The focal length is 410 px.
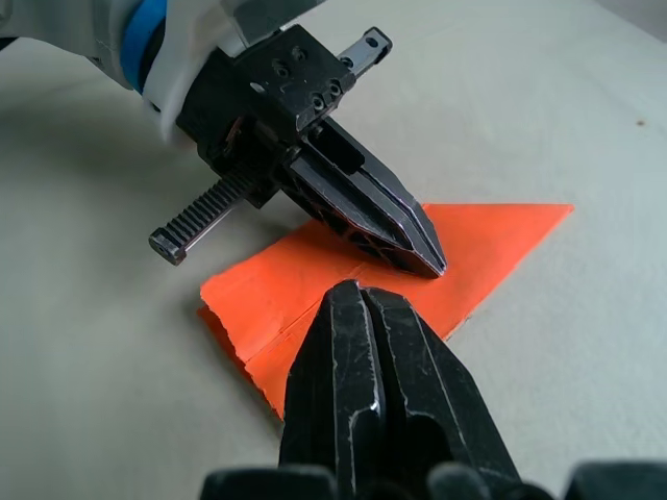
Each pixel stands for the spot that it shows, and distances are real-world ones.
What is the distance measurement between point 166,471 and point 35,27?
161mm

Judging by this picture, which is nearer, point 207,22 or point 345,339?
point 345,339

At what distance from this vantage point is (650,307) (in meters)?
0.15

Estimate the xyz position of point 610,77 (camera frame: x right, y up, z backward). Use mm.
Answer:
(150, 92, -219)

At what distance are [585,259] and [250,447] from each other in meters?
0.14

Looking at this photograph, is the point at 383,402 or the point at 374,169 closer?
the point at 383,402

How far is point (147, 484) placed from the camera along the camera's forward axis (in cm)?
12.9

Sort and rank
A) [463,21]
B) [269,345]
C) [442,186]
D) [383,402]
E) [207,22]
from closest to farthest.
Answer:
1. [383,402]
2. [207,22]
3. [269,345]
4. [442,186]
5. [463,21]

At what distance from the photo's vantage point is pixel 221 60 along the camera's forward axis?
127mm

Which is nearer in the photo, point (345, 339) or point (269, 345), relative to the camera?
point (345, 339)

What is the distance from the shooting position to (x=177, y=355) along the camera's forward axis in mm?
151

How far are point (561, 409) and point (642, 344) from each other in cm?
4.1

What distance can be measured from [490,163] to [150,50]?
14.7cm

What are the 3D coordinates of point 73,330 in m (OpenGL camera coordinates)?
(-0.100, -0.032, -0.156)

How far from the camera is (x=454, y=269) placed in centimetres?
15.9

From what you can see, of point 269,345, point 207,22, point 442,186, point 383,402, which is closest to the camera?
point 383,402

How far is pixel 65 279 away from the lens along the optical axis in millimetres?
166

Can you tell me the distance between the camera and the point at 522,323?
5.86 inches

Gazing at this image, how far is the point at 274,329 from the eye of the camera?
0.491 feet

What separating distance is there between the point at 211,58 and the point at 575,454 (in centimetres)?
16.9

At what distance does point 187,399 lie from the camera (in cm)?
14.3

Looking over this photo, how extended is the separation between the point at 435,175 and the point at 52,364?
173 mm

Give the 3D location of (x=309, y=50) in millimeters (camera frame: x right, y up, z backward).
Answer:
(-9, 68, -141)
